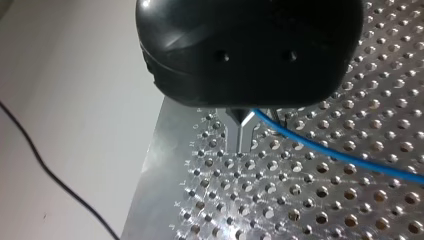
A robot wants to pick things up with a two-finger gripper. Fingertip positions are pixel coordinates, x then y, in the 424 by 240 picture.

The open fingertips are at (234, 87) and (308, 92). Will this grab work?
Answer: No

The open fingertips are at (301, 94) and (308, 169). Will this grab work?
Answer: No

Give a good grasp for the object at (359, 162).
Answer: [[263, 123], [352, 135]]

